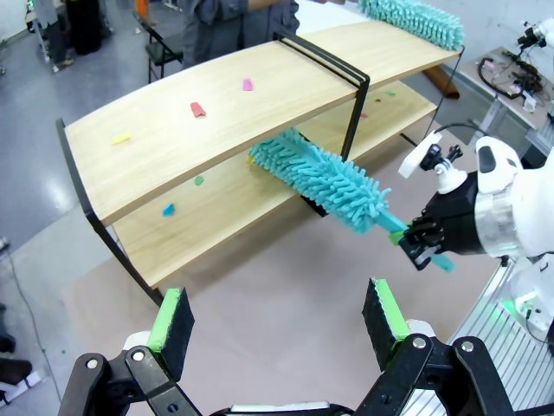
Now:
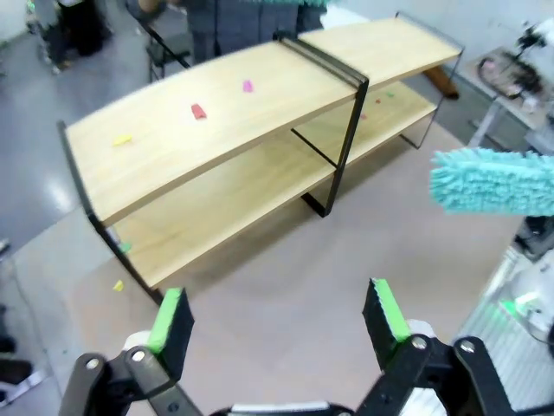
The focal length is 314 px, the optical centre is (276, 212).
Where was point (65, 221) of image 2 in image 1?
[63, 220]
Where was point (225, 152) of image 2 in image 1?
[225, 150]
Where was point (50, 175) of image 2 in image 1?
[49, 174]
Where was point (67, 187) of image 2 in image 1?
[66, 186]
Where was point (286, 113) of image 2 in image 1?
[286, 112]
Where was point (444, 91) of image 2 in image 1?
[444, 90]
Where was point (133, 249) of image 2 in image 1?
[132, 248]
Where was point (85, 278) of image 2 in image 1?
[84, 277]
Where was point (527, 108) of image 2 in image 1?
[528, 108]
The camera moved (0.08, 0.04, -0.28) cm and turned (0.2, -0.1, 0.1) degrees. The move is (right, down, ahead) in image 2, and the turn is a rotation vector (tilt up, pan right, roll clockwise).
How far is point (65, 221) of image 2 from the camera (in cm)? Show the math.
Match in image 1: (63, 220)
Lens distortion: too large to triangulate
Estimated depth ≈ 160.2 cm
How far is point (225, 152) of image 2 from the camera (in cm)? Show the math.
Match in image 1: (225, 150)
Lens distortion: small
Corrected for the turn = (225, 150) rotated by (-0.2, 0.1, -0.1) degrees = (225, 151)
Parallax in y = 151 - 152 = -1 px, too small to triangulate
Estimated depth ≈ 34.8 cm
